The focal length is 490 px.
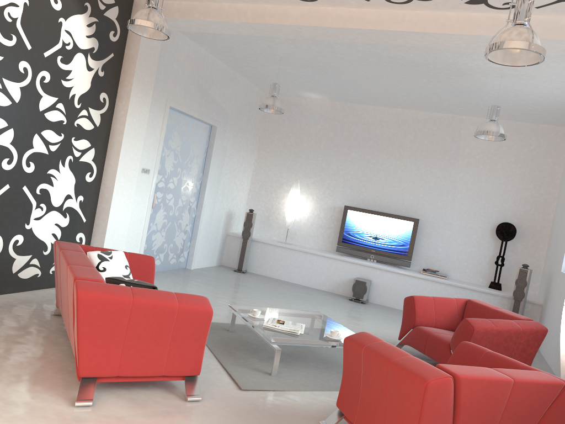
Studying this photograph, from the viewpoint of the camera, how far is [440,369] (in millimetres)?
2676

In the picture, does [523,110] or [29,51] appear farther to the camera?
[523,110]

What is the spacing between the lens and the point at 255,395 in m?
3.63

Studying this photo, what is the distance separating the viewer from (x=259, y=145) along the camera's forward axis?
995 centimetres

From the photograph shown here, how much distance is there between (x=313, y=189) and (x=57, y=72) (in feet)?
17.8

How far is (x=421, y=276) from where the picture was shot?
8.13m

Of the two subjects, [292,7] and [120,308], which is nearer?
[120,308]

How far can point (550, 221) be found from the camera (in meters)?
8.09

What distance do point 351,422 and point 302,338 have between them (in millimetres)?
1193

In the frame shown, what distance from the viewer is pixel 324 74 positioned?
765 centimetres

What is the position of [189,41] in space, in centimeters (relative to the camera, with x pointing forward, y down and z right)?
(711, -247, -135)

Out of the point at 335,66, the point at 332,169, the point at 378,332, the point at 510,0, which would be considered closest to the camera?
the point at 510,0

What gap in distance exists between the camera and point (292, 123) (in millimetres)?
9723

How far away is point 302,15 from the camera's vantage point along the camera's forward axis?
16.9ft

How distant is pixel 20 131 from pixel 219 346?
9.33ft

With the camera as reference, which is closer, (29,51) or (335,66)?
(29,51)

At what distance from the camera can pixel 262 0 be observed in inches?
205

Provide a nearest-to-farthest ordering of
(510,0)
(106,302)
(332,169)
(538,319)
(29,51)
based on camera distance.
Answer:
(106,302) → (510,0) → (29,51) → (538,319) → (332,169)

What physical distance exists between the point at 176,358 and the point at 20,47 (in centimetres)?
333

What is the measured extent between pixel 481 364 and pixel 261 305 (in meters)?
3.69

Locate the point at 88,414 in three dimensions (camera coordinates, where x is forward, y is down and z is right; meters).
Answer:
(2.91, 1.20, -1.16)

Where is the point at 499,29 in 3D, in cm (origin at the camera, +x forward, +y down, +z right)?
(448, -167, 199)

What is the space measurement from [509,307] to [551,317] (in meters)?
1.00
